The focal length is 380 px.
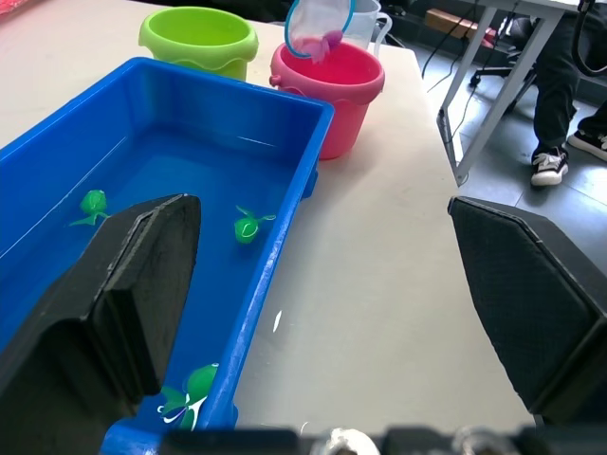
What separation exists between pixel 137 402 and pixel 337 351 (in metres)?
0.193

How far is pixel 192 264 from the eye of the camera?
0.349 ft

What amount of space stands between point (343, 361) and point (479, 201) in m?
0.177

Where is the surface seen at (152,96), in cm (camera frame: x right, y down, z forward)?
(-14.0, -12.3, 34.9)

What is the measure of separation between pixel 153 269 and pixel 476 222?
2.80 inches

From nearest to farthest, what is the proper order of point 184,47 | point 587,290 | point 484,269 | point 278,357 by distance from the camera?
point 587,290 < point 484,269 < point 278,357 < point 184,47

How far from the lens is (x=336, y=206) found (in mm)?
355

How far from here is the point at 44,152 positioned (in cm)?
25.0

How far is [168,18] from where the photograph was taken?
34.8cm

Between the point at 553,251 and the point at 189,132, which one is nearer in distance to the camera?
the point at 553,251

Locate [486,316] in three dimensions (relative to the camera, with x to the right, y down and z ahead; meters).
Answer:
(0.041, 0.020, 0.081)

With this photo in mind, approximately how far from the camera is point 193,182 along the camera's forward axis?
1.091 ft

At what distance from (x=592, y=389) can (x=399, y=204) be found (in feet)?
1.057

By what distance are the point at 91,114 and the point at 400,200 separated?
287mm

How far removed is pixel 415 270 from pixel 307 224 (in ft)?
0.326

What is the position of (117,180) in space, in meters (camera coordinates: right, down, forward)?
(-0.156, -0.039, 0.314)

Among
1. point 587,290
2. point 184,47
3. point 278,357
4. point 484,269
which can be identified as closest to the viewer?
point 587,290

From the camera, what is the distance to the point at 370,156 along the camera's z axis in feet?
1.408

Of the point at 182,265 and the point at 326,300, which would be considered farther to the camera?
the point at 326,300

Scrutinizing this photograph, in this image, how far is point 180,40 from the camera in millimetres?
358

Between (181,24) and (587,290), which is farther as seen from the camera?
(181,24)

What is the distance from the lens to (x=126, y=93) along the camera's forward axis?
12.80 inches

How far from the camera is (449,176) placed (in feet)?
1.382
